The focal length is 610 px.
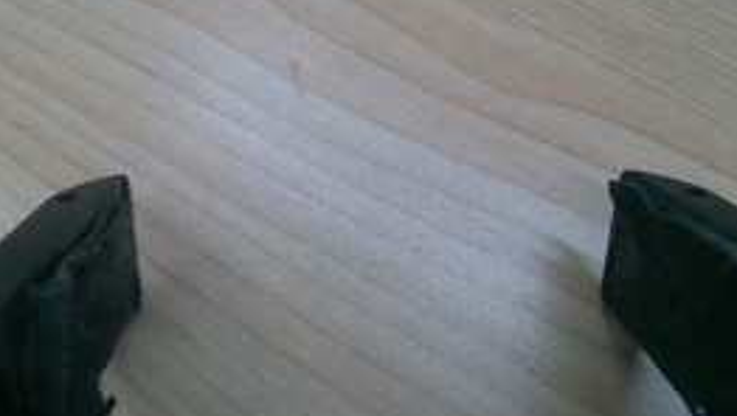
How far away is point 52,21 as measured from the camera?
0.406ft

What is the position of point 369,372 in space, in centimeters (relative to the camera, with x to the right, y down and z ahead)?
(0.0, 2.6, 9.9)

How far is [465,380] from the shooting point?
0.327 ft

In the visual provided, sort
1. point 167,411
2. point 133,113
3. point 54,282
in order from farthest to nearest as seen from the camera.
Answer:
1. point 133,113
2. point 167,411
3. point 54,282

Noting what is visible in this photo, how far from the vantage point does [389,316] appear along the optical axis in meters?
0.10

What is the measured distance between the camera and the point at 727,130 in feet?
0.41

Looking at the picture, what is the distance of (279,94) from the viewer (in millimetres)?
120

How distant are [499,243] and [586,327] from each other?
0.02m

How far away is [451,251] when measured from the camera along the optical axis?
0.11m

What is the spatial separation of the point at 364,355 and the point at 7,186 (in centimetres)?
7.1

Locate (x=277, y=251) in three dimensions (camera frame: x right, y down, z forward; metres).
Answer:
(-0.016, 0.007, 0.106)

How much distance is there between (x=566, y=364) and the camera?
0.335 feet

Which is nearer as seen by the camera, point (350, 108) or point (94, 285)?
point (94, 285)

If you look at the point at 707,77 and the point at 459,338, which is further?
the point at 707,77

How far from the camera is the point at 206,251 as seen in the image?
0.10m

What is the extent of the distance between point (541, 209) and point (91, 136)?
0.280 ft

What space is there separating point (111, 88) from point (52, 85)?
12 millimetres

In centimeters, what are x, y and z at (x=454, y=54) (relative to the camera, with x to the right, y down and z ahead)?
(1.8, -3.2, 12.7)

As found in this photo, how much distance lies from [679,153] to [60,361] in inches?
4.40

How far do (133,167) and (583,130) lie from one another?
8.7 centimetres

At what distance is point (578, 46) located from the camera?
131 millimetres

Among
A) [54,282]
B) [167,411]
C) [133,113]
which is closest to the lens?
[54,282]
